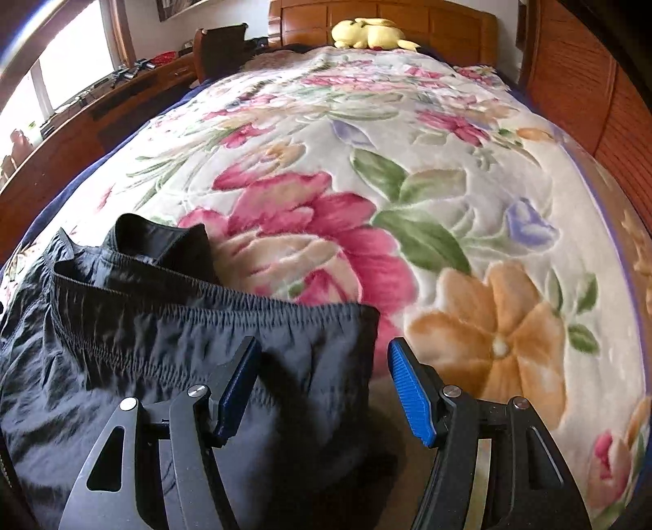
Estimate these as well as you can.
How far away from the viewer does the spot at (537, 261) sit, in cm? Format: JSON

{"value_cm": 22.0}

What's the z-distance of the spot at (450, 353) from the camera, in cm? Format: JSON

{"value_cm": 16.4}

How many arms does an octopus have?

Eight arms

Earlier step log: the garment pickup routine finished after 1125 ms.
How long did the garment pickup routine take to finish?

It took 1125 ms, according to the earlier step log.

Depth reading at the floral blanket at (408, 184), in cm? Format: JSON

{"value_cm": 30.2}

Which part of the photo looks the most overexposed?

The window area at the upper left is the most washed out by bright light.

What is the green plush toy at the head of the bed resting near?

The plush toy is actually yellow, and it rests near the wooden headboard.

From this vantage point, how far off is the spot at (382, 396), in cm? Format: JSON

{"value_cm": 15.0}

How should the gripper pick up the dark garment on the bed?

Pinch a fold of the garment's fabric and lift slowly, taking care not to catch the bedding underneath.

